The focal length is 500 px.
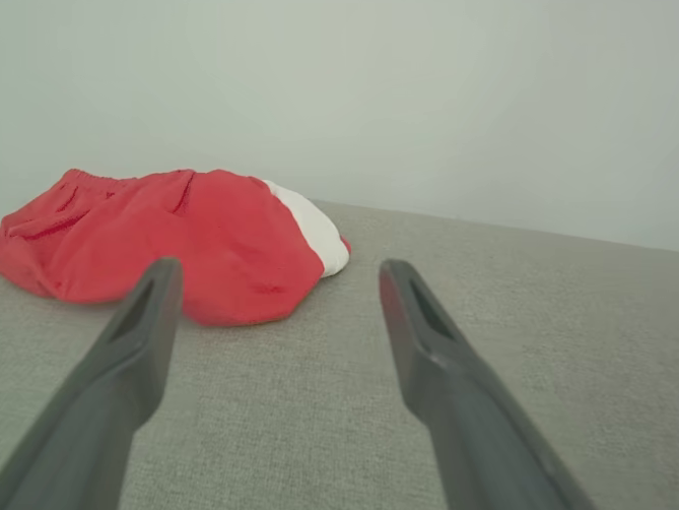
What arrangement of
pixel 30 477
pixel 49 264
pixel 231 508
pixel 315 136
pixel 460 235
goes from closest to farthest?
pixel 30 477 < pixel 231 508 < pixel 49 264 < pixel 460 235 < pixel 315 136

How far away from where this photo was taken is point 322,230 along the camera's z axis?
370 mm

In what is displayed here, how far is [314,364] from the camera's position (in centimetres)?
28.0

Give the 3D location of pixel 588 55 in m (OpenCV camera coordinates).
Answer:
(0.285, -0.231, 0.610)

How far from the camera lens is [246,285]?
0.302 m

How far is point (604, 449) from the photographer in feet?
0.861

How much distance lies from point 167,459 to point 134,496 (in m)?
0.022

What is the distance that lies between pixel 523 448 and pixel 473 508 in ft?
0.036

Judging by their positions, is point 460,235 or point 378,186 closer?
point 460,235

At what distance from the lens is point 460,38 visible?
60.4cm

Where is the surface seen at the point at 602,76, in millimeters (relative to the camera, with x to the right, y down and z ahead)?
(305, -209, 620)

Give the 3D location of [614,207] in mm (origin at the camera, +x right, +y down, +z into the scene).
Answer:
(353, -61, 689)

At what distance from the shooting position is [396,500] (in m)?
0.222

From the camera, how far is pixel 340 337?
30.2cm

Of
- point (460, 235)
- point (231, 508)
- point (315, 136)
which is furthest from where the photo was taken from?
point (315, 136)

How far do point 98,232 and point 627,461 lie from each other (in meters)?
0.338

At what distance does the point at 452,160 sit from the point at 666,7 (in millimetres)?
274

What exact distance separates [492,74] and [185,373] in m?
0.527

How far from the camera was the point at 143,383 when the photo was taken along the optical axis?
3.10 inches

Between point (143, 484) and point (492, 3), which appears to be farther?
point (492, 3)

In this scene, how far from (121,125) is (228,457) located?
0.570 meters

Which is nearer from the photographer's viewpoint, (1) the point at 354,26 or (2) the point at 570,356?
(2) the point at 570,356

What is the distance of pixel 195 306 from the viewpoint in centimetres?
28.0
